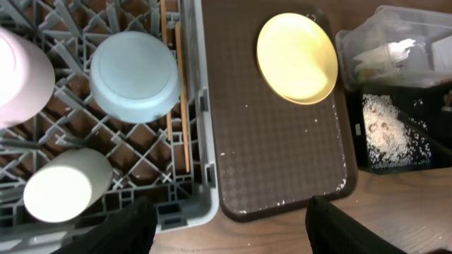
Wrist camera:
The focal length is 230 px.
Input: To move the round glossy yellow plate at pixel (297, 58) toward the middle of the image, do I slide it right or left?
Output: left
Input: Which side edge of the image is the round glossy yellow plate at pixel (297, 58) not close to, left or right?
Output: left
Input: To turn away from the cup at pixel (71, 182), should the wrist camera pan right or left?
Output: right
